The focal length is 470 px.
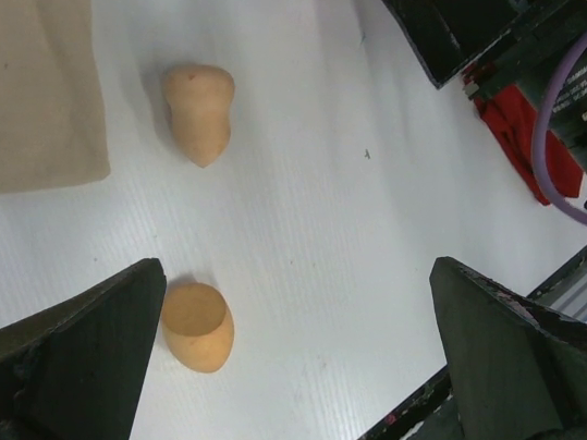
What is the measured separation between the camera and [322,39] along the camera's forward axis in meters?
0.327

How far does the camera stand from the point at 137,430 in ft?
0.923

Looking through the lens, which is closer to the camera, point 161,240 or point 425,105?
point 161,240

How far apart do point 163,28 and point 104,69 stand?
0.138 feet

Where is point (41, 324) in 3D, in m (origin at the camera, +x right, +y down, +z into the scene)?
(-0.049, 0.020, 0.092)

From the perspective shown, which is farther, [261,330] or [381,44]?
[381,44]

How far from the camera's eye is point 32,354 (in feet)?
0.254

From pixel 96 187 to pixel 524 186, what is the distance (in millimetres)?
432

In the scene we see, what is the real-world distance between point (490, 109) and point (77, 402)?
426 mm

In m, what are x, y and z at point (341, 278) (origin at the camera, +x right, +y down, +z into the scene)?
(0.037, 0.045, 0.362)

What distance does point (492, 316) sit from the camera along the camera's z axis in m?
0.102

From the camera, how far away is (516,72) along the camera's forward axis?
261mm

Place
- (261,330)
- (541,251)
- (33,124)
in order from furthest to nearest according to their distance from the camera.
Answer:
(541,251)
(261,330)
(33,124)

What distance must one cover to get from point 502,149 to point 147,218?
0.362 meters

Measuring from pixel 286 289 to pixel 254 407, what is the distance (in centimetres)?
8.5

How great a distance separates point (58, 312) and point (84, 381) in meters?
0.016

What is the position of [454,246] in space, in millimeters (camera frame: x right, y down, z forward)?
(152, 25, 441)

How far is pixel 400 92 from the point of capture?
377mm

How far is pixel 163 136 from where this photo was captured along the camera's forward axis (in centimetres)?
27.1

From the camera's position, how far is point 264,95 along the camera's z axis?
30.6 centimetres

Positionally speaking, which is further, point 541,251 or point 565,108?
point 541,251

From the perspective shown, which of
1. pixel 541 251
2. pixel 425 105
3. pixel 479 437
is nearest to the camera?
pixel 479 437

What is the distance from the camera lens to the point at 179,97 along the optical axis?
248mm
